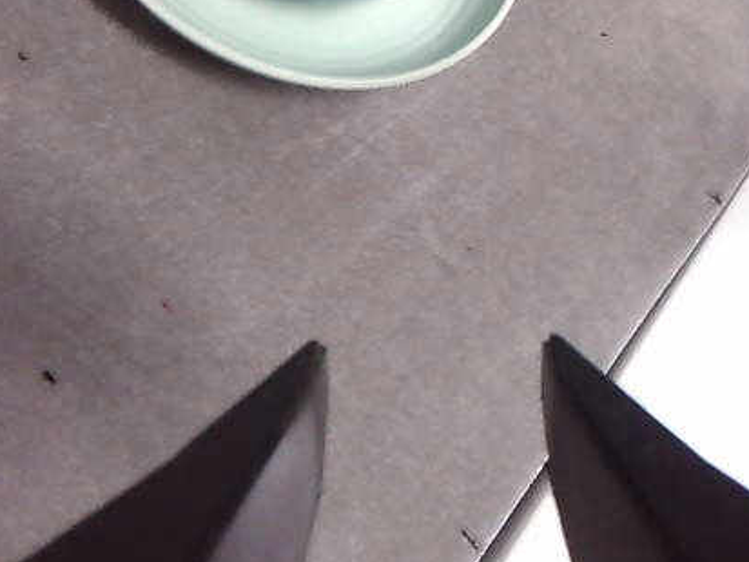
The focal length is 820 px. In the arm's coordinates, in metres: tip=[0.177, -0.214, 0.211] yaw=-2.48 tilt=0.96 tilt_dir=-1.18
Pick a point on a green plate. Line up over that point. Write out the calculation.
Green plate: pixel (398, 37)
Where the gripper would land: (241, 536)
Error right in the picture ≈ 0.043 m
Error up in the picture ≈ 0.213 m
Picture right, in the arm's axes = (cos(yaw), sin(yaw)) = (cos(-2.48), sin(-2.48)) = (-0.789, -0.614)
Picture up, in the arm's axes = (-sin(yaw), cos(yaw)) = (0.614, -0.789)
Move = error right × picture right + error up × picture up = 0.043 × (-0.789, -0.614) + 0.213 × (0.614, -0.789) = (0.097, -0.194) m
Goal = tip + move = (0.177, -0.214) + (0.097, -0.194) = (0.274, -0.408) m
Length of the move = √(0.097² + (-0.194)²) = 0.217 m
Lined up before moving (within 0.02 m)? 0.217 ≥ 0.02, so no
